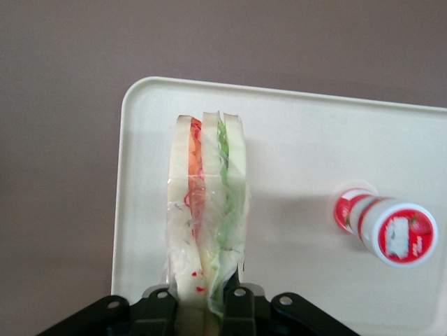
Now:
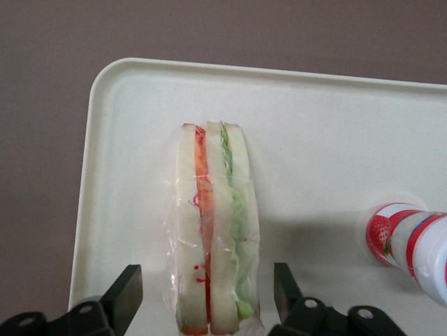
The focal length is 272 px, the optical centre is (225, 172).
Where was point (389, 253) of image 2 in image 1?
[348, 224]
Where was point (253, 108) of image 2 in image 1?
[252, 117]
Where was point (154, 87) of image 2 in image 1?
[173, 99]
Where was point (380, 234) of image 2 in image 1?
[343, 211]
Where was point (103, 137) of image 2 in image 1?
[132, 139]
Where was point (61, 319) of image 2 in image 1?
on the gripper
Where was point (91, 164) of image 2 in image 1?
[124, 161]
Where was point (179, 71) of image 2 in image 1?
[192, 86]
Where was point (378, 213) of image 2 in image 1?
[342, 196]
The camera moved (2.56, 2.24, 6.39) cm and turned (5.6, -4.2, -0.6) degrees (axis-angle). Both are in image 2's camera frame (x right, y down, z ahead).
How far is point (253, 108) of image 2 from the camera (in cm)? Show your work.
In image 1: (252, 117)
Lens distortion: small
Without the rotation = (252, 117) rotated by (-5.6, 4.2, 0.6) degrees = (272, 144)
Shift in y = 144 - 108 = 36 px
Pixels from centre = 144 - 172 = -28 px
Depth = (focal length × move down - pixels from centre × move ahead) / shift = (272 × 2.24 - (-28) × 6.39) / 36 = (609.28 - (-178.92)) / 36 = 788.2 / 36 = 21.9 cm
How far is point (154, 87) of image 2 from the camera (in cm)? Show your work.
In image 1: (173, 99)
Lens distortion: small
Without the rotation = (173, 99) rotated by (-5.6, 4.2, 0.6) degrees = (195, 127)
Shift in x = 195 - 154 = 41 px
Pixels from centre = 195 - 225 = -30 px
Depth = (focal length × move right - pixels from centre × move ahead) / shift = (272 × 2.56 - (-30) × 6.39) / 41 = (696.32 - (-191.7)) / 41 = 888.02 / 41 = 21.7 cm
